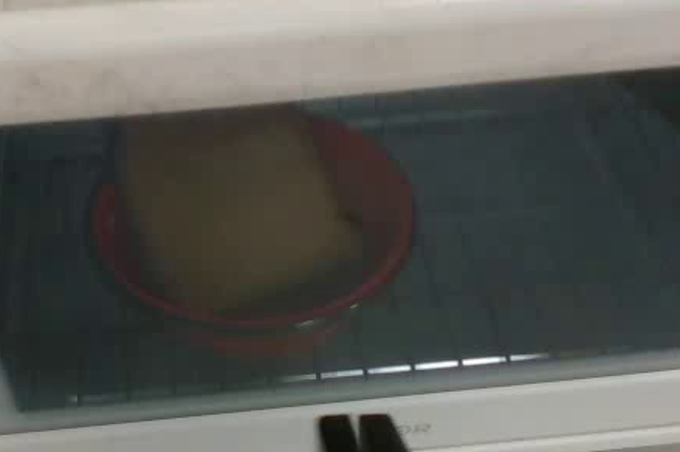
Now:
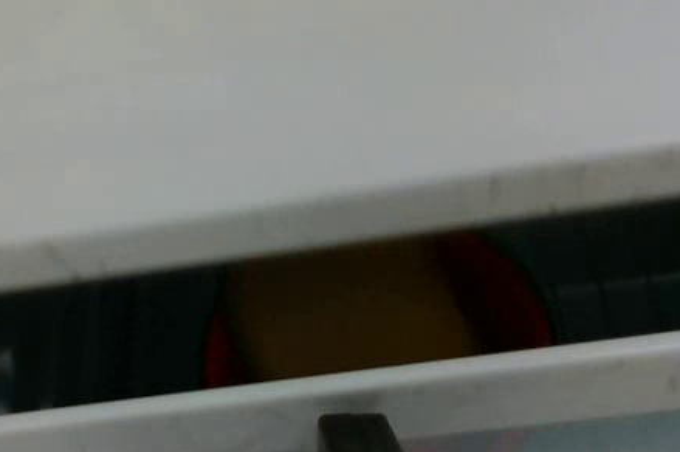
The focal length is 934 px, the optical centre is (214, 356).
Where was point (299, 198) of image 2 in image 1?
out of view
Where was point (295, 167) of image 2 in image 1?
out of view
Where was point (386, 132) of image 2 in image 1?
out of view
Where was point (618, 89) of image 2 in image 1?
out of view
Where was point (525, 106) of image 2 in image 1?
out of view
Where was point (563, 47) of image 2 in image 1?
out of view
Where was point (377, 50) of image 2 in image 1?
out of view
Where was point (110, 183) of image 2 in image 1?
out of view
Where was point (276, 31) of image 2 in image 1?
out of view
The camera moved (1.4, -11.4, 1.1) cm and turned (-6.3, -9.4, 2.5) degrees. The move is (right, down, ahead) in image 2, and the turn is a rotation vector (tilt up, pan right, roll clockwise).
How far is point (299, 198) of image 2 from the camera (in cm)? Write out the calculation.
Same point in image 1: out of view, so can't triangulate
Depth ≈ 20.7 cm
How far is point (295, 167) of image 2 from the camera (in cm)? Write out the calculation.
Same point in image 1: out of view, so can't triangulate
Depth ≈ 21.2 cm
